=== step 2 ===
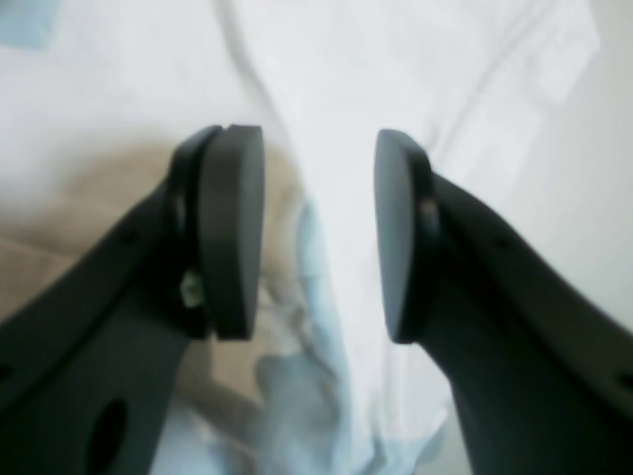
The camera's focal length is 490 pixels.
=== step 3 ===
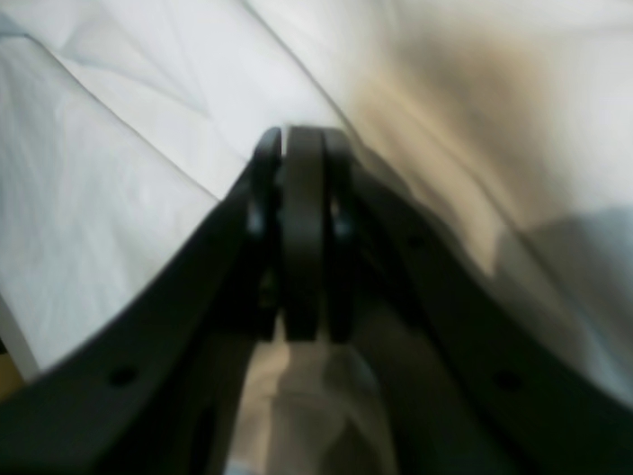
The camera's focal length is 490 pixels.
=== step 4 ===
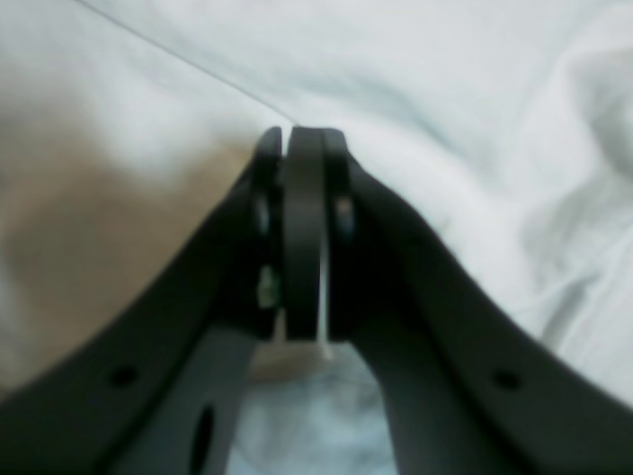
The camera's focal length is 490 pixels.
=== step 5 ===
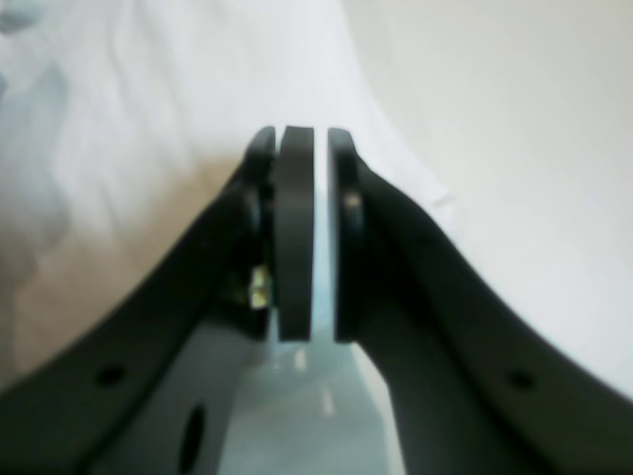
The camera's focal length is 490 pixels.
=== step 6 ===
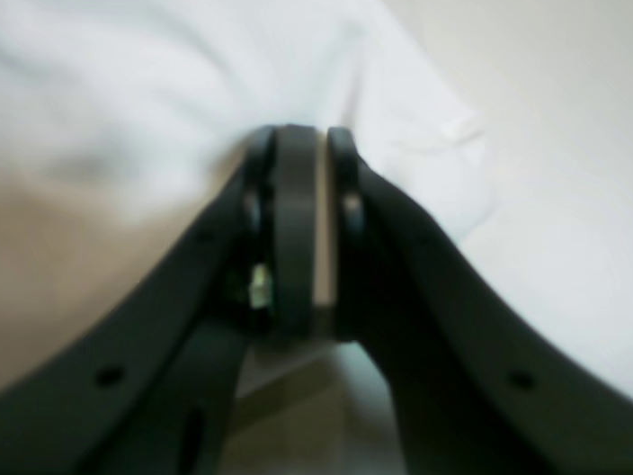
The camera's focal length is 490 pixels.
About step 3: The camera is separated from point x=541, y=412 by 2.2 in.
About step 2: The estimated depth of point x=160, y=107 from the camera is 6.3 in.
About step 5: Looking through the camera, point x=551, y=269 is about 8.5 in away.
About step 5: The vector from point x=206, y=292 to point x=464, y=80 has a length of 7.5 in.
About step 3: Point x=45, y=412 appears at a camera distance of 2.1 in.
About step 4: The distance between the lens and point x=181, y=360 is 2.4 in.
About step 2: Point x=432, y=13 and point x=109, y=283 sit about 6.0 in from each other.
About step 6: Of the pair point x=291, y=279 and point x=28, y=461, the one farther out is point x=291, y=279.
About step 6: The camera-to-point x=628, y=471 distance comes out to 1.9 in.
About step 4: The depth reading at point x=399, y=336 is 3.0 in.
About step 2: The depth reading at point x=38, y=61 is 5.9 in.
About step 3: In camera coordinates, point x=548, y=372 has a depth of 2.4 in.
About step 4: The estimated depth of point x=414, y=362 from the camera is 2.8 in.
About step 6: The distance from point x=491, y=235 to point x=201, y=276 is 3.8 in.
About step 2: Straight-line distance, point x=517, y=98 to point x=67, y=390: 6.9 in.
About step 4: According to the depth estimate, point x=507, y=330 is 2.6 in from the camera.
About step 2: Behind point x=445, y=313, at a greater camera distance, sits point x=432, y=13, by 3.4 in.
